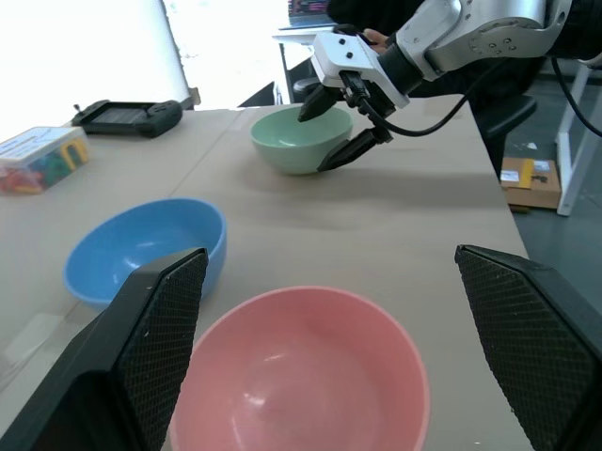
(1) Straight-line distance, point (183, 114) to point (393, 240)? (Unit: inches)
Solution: About 21.7 in
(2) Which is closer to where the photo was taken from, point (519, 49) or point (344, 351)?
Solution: Point (344, 351)
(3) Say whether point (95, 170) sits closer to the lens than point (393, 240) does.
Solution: No
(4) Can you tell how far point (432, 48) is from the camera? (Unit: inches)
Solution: About 12.7 in
